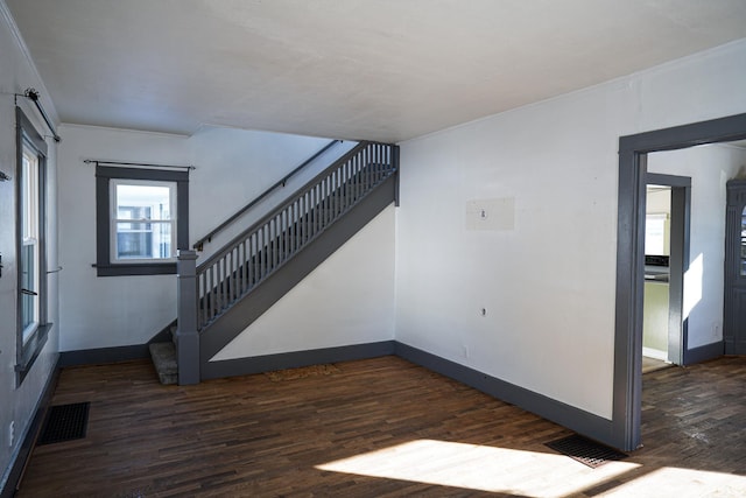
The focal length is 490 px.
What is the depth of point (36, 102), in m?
3.062
